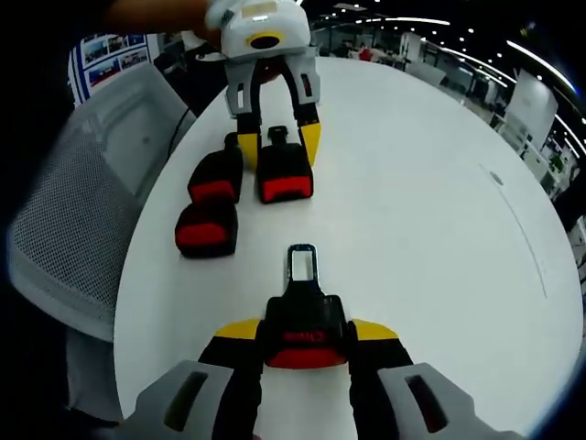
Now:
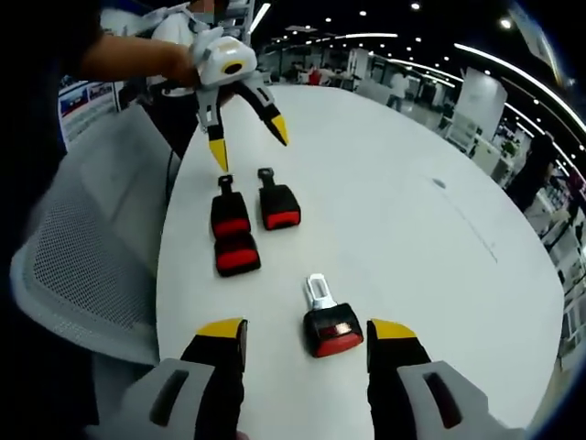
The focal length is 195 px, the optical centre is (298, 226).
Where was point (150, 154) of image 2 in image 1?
[158, 112]
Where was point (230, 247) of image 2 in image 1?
[197, 219]
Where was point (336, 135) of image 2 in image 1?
[381, 103]
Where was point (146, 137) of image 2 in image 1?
[156, 95]
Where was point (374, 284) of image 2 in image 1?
[401, 308]
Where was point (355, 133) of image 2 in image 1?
[404, 105]
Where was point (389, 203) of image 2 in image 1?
[441, 189]
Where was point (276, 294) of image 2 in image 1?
[248, 296]
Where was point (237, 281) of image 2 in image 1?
[204, 266]
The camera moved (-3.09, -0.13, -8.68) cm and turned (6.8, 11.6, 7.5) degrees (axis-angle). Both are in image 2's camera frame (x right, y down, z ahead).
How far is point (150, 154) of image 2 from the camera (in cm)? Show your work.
Match in image 1: (158, 112)
Lens distortion: too large to triangulate
Estimated depth ≈ 29.9 cm
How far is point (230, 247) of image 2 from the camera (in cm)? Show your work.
Match in image 1: (197, 219)
Lens distortion: too large to triangulate
Estimated depth ≈ 20.7 cm
